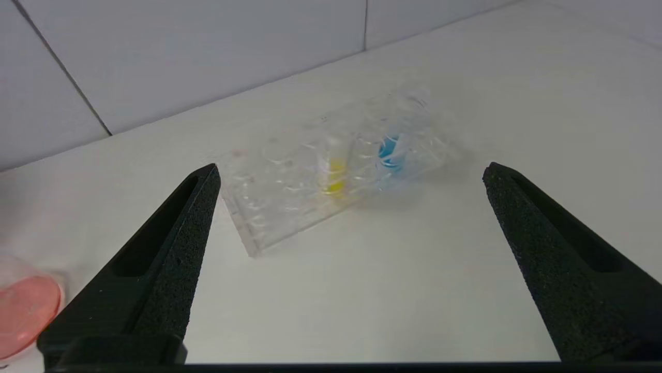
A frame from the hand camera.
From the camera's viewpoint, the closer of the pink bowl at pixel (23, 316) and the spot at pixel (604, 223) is the pink bowl at pixel (23, 316).
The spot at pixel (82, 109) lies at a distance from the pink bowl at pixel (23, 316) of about 23.8 cm.
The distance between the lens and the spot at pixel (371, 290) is 30.6 cm.
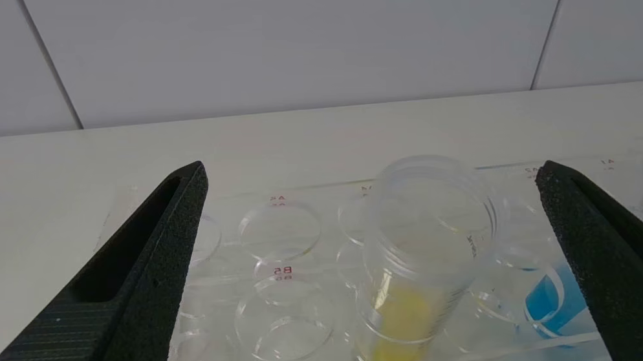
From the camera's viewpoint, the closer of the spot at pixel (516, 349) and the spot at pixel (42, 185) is the spot at pixel (516, 349).
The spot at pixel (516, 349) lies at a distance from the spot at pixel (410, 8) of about 25.5 cm.
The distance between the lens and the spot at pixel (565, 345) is 19.0 cm.
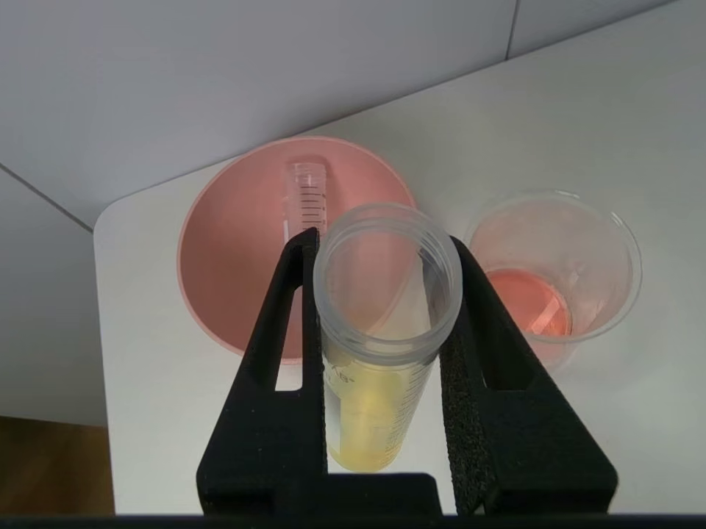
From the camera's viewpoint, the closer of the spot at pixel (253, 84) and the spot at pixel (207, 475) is the spot at pixel (207, 475).
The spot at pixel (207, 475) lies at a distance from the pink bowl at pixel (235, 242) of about 27.9 cm.
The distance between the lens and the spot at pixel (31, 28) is 25.4 cm.
